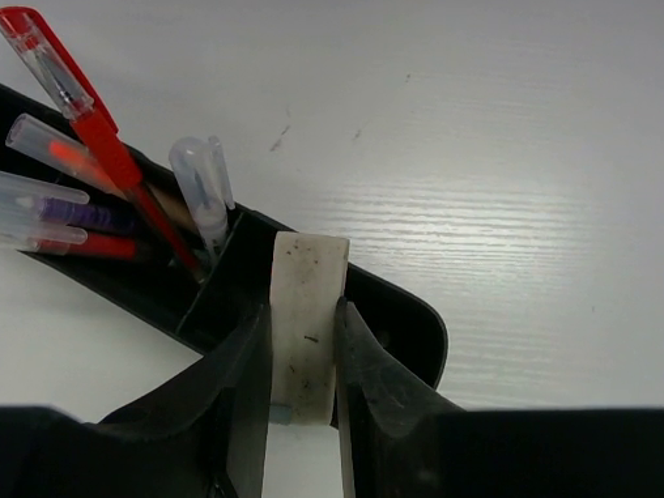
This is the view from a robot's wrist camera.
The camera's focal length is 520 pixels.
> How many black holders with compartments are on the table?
There is one black holder on the table.
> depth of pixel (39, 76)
Approximately 15.3cm.
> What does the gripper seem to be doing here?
Moving an eraser into or out of a pen holder.
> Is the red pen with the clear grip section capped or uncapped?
The red pen has its red cap on.
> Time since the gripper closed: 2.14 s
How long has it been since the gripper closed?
It has been 2.14 s since the gripper closed.
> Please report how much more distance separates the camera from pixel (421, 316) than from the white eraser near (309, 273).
Approximately 3.8cm.
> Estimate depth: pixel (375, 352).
Approximately 10.6cm.
